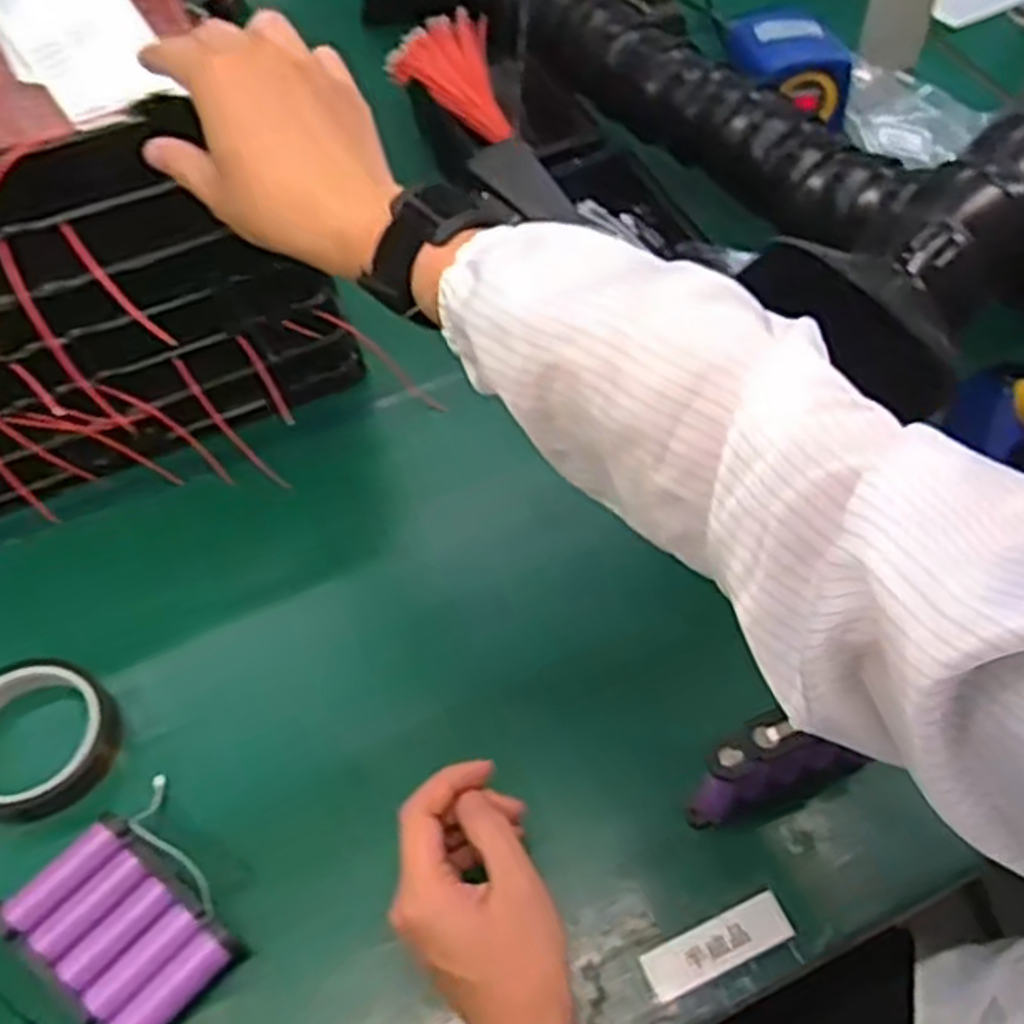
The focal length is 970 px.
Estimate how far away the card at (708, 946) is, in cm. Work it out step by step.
Endpoints: (648, 982), (784, 911)
Real size ≈ 8.2 cm
Apparent size = sqrt((784 - 648)^2 + (982 - 911)^2) = 153 px
Depth = focal length * real size / apparent size = 970 * 8.2 / 153 = 52.0 cm
